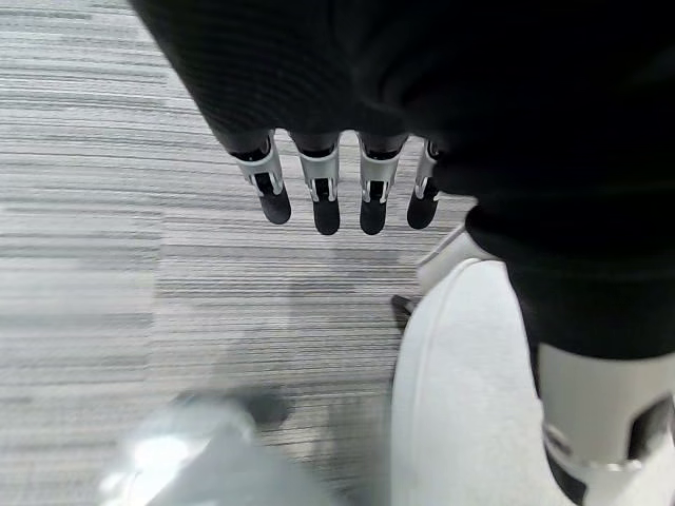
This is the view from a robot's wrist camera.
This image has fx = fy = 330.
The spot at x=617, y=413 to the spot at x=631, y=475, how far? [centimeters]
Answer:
About 2.0 cm.
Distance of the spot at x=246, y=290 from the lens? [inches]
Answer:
About 23.3 in.
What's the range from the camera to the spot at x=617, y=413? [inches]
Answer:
About 2.5 in.
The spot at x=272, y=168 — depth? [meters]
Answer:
About 0.135 m.
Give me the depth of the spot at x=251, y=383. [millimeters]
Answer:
About 551 mm.
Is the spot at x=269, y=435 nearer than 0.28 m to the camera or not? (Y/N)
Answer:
N.
